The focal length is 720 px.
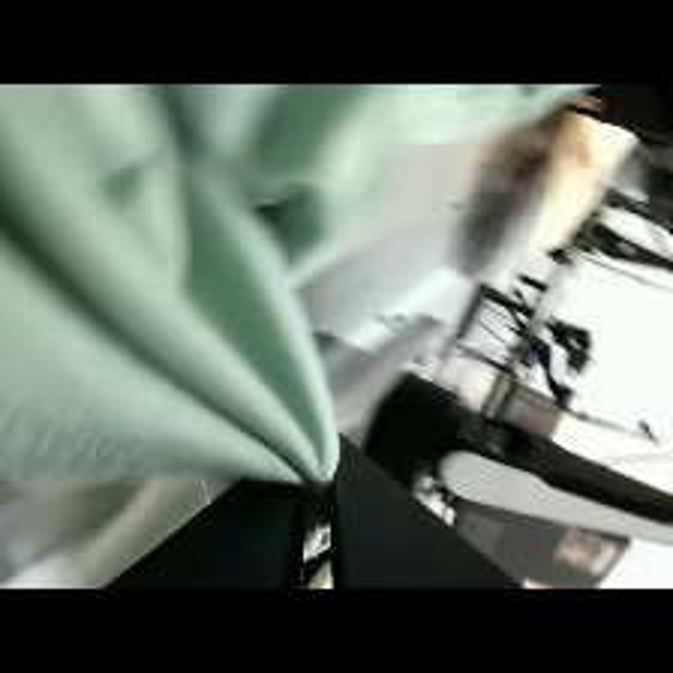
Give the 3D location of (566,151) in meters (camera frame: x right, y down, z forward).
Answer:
(0.270, -0.209, 0.770)

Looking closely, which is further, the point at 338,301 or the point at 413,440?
the point at 413,440

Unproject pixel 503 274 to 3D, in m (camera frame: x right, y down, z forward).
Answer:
(0.231, -0.088, 0.879)

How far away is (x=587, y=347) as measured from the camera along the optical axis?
8.669ft

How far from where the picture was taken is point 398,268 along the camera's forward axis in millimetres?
581

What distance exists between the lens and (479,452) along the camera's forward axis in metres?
0.674

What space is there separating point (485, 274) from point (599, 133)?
21.0cm

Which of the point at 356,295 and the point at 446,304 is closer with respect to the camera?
the point at 356,295

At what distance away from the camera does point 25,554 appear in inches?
11.06

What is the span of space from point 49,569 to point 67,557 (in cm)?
1.1

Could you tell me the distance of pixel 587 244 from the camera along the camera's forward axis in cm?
237.0

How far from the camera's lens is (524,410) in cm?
285.1

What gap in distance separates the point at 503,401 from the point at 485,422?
7.347ft

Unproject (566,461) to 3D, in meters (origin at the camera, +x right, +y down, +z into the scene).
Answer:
(0.231, 0.104, 0.660)

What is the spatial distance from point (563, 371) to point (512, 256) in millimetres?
1716

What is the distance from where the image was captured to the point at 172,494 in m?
0.384

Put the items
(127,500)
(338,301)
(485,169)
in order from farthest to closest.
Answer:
(485,169) → (338,301) → (127,500)

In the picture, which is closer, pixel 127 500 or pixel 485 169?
pixel 127 500

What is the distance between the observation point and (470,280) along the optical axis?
937mm

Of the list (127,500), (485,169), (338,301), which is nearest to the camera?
(127,500)

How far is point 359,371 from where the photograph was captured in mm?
653

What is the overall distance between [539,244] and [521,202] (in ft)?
0.206

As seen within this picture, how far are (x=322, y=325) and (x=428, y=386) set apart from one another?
0.273 metres
